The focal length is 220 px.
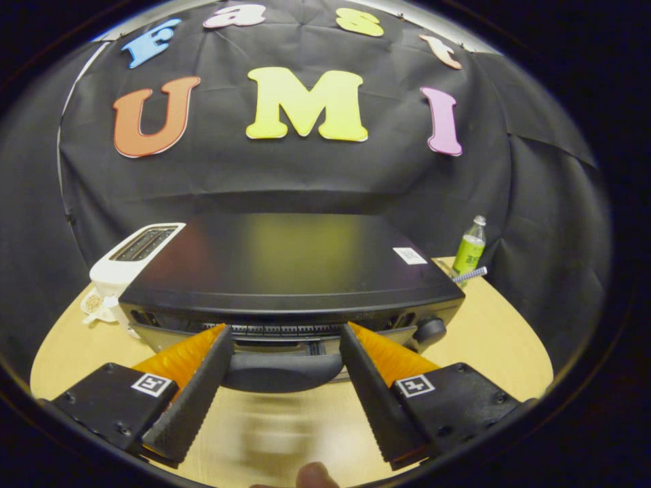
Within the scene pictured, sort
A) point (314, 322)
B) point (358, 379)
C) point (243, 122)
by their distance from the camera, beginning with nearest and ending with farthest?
point (358, 379)
point (314, 322)
point (243, 122)

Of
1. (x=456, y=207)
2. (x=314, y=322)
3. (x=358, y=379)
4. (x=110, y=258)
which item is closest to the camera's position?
(x=358, y=379)

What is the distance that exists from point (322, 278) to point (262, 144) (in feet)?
1.62

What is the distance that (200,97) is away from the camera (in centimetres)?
41.7

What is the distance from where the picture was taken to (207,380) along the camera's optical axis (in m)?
0.08

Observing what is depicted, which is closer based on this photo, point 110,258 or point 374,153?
point 110,258

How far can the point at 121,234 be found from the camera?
0.48 metres

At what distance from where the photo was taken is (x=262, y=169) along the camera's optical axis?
539mm

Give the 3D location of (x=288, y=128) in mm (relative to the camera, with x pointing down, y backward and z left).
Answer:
(-359, -518, 85)

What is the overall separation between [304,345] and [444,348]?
31.1 cm

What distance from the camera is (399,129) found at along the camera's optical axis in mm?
569

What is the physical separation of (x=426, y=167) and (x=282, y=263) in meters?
0.64

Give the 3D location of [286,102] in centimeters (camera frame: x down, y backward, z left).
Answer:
(-45.4, -48.9, 8.6)

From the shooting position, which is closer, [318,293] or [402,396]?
[402,396]

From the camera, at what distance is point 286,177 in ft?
1.83

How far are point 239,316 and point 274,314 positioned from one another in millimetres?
26

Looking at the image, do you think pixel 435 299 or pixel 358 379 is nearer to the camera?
pixel 358 379

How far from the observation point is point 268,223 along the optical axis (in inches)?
11.95

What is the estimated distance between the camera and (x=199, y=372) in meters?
0.08

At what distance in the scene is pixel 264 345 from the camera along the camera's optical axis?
151mm

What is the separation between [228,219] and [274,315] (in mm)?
215

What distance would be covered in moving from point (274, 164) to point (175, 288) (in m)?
0.48

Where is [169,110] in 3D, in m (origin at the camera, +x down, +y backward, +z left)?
(-0.456, -0.401, 0.418)
